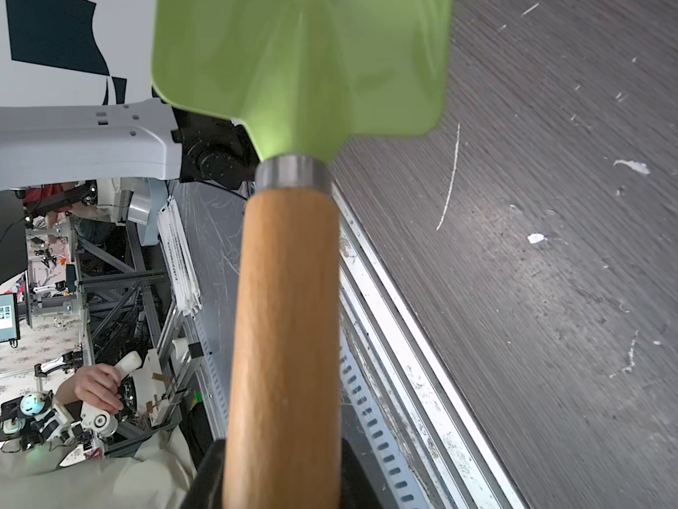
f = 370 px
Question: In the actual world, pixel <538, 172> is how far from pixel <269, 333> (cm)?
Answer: 24.2cm

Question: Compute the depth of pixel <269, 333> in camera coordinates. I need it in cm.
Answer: 7.5cm

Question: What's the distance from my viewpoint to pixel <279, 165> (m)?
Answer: 0.086m

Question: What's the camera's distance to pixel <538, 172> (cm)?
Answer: 25.9cm

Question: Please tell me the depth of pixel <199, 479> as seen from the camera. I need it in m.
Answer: 0.074m

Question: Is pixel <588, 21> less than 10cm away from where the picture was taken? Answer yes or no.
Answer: no

